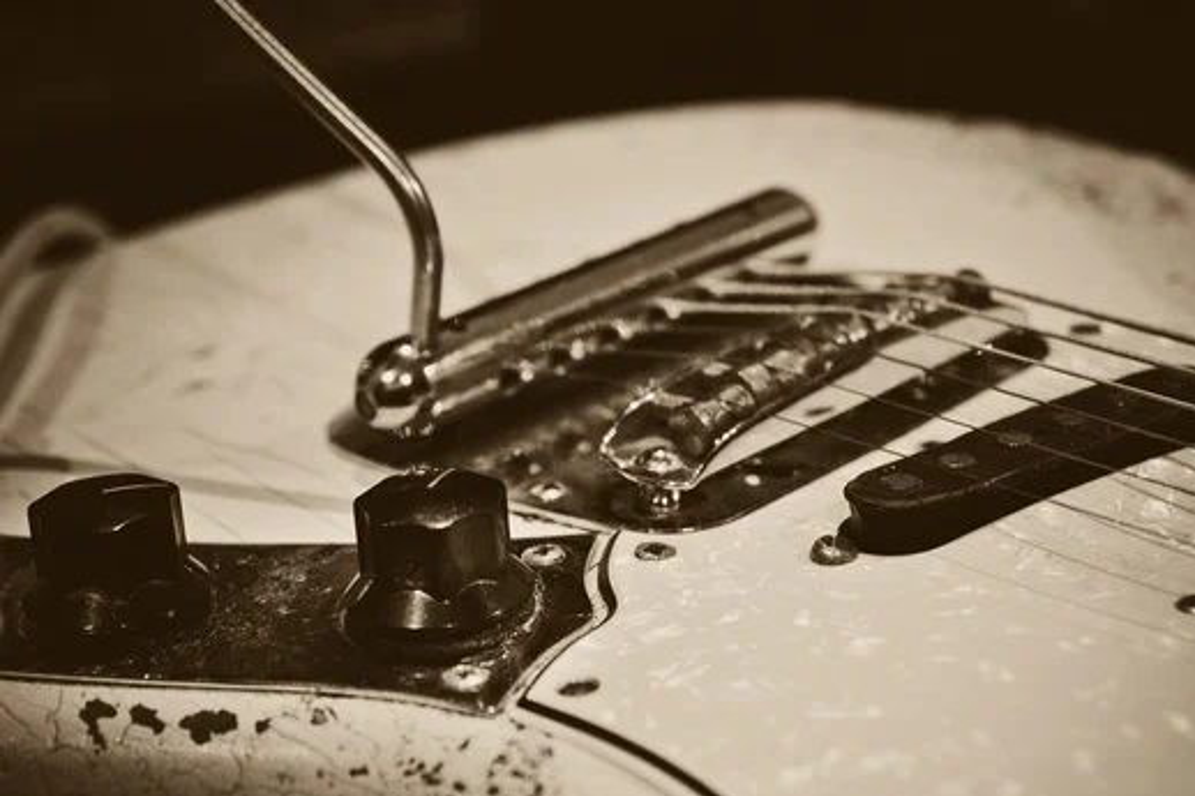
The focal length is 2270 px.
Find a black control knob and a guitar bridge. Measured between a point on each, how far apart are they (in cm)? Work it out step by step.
Black control knob: pixel (434, 566), depth ≈ 21.8 cm
Guitar bridge: pixel (686, 377), depth ≈ 25.9 cm
Offset across the image ≈ 3.1 cm
Depth offset = 25.9 - 21.8 = 4.1 cm
Straight-line distance = √(offset across the image² + depth offset²) = √(3.1² + 4.1²) = 5.1 cm
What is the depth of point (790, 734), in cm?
20.4
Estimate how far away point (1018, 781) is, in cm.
19.6
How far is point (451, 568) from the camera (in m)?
0.219
